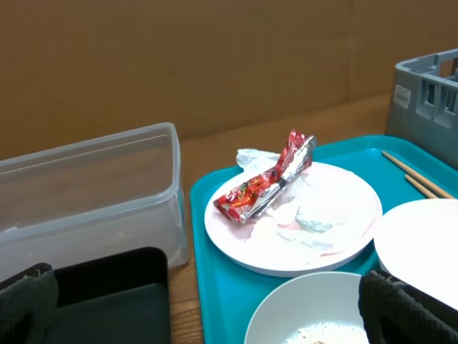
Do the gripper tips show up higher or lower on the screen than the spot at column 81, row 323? Higher.
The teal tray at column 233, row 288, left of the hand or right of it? right
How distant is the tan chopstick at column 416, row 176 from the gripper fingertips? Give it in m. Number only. 0.37
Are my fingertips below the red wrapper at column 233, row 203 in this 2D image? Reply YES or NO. YES.
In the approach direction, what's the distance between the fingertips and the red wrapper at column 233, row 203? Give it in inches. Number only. 9
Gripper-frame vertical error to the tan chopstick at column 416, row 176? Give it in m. 0.10 down
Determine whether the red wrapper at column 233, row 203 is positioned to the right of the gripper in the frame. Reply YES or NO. YES.
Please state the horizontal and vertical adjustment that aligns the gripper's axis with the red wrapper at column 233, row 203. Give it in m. 0.03 right, 0.12 down
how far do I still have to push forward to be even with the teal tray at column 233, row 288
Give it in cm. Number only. 15
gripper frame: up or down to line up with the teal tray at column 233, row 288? down
